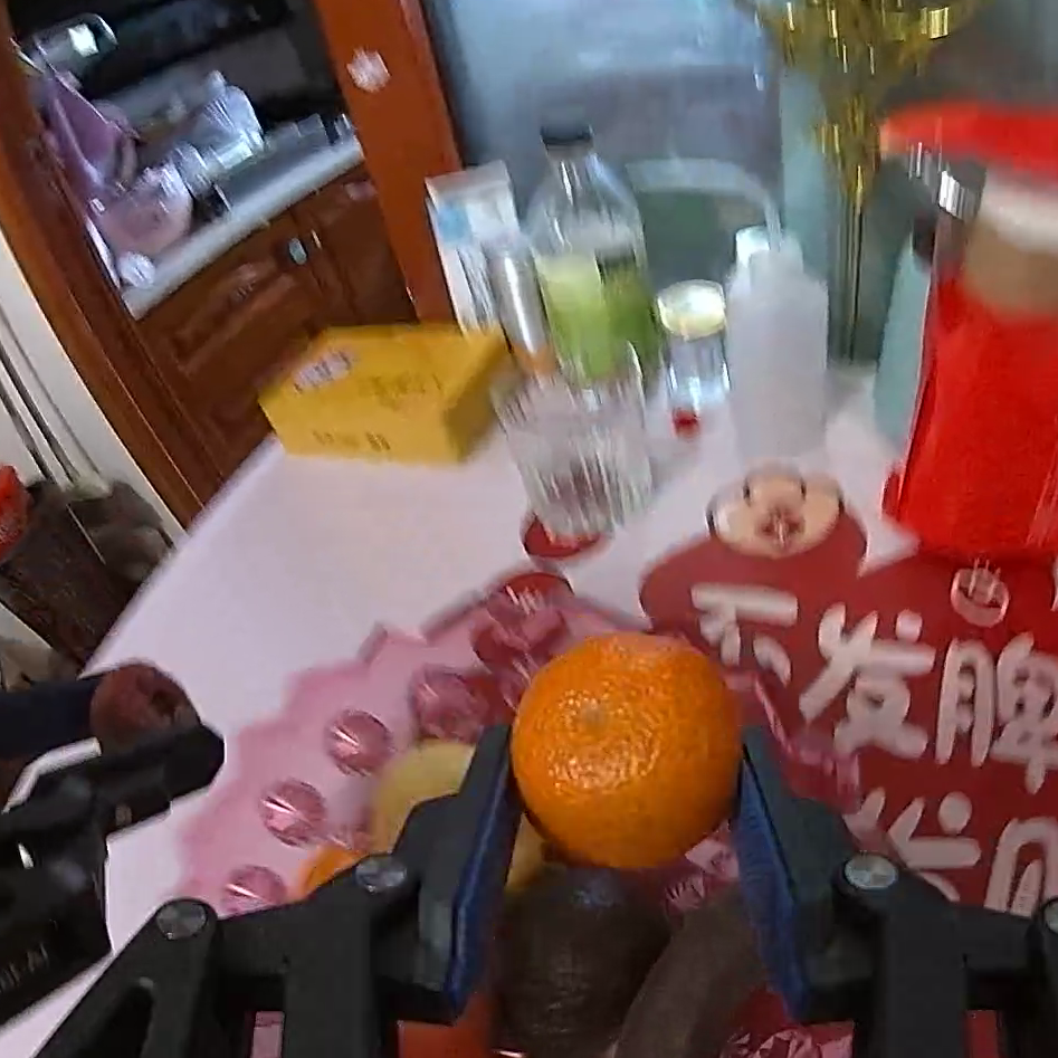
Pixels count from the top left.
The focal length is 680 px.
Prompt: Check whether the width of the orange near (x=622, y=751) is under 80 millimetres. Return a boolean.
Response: True

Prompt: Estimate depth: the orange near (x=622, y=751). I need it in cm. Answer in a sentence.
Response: The depth of the orange near (x=622, y=751) is 10.0 centimetres.

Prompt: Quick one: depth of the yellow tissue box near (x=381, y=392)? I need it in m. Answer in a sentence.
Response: The yellow tissue box near (x=381, y=392) lies at roughly 0.450 metres from the camera.

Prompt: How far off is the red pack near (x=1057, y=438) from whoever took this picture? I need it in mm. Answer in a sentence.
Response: The red pack near (x=1057, y=438) appears at a camera distance of 273 millimetres.

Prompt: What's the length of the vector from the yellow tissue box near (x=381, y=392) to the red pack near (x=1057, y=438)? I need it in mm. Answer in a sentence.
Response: The vector from the yellow tissue box near (x=381, y=392) to the red pack near (x=1057, y=438) has a length of 420 millimetres.

